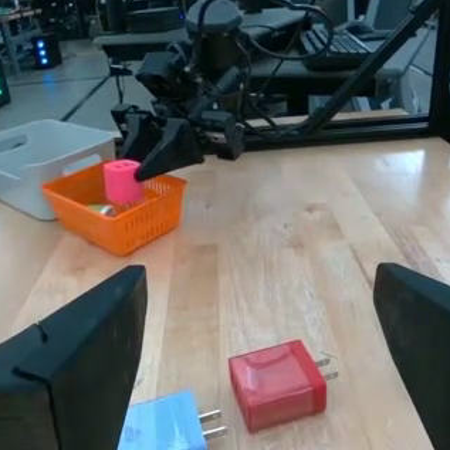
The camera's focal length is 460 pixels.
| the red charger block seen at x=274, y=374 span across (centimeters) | 5.7 |
